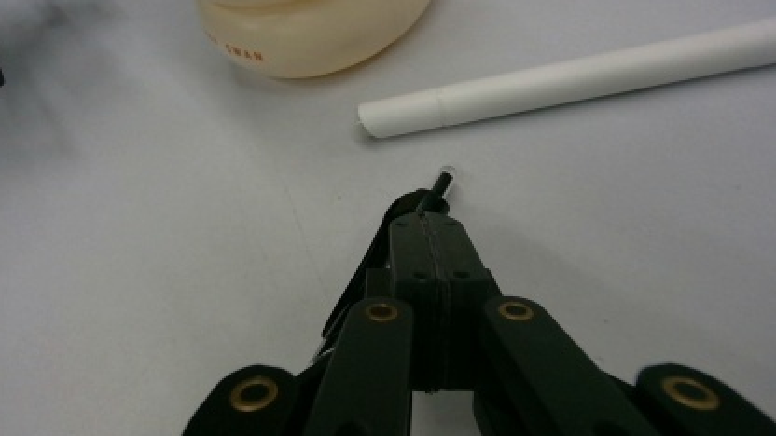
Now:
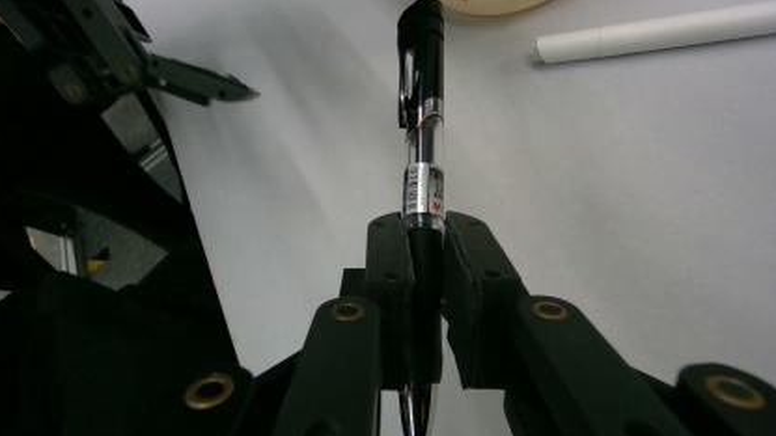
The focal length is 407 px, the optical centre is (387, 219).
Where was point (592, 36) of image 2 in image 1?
[430, 99]
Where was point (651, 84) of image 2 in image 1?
[518, 159]
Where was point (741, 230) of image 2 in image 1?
hidden
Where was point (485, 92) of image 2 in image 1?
[302, 184]
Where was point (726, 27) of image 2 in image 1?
[592, 80]
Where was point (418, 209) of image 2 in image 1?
moved
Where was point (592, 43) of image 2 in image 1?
[431, 109]
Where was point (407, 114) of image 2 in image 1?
moved
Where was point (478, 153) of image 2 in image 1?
[293, 281]
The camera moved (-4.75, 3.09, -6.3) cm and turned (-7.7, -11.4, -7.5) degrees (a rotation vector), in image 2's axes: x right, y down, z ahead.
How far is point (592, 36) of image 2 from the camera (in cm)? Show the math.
In image 1: (430, 99)
Lens distortion: small
With the camera's turn undone = (430, 99) rotated by (7.7, 11.4, 7.5) degrees = (540, 42)
Disparity in x = 540 - 592 = -52 px
Pixels from centre = 540 - 387 = 153 px
Depth = (focal length * move right - pixels from centre * move ahead) / disparity = (407 * (-4.75) - 153 * (-6.3)) / (-52) = (-1933.25 - (-963.9)) / (-52) = -969.35 / (-52) = 18.6 cm
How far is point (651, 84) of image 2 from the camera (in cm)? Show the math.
In image 1: (518, 159)
Lens distortion: small
With the camera's turn undone = (518, 159) rotated by (7.7, 11.4, 7.5) degrees = (632, 119)
Disparity in y = 119 - 84 = 35 px
Pixels from centre = 119 - 219 = -100 px
Depth = (focal length * move down - pixels from centre * move ahead) / disparity = (407 * 3.09 - (-100) * (-6.3)) / 35 = (1257.63 - 630) / 35 = 627.63 / 35 = 17.9 cm
